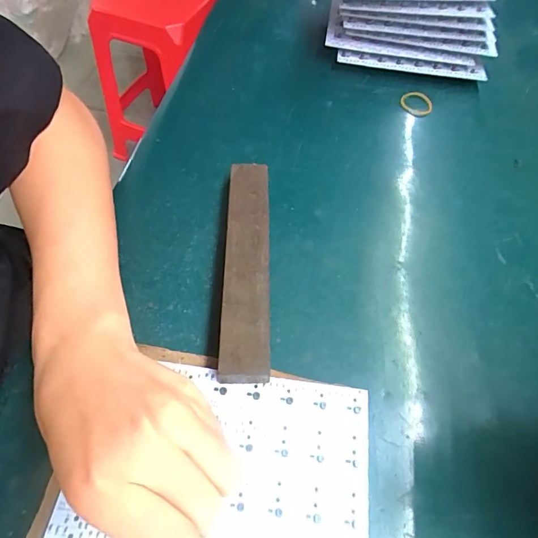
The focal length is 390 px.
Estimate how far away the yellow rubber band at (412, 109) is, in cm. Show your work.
Edges: (399, 104), (432, 104)
Real size ~ 3.6 cm
Size in the image = 432 - 399 = 33 px
Distance from the camera = focal length * real size / size in the image = 390 * 3.6 / 33 = 42.5 cm
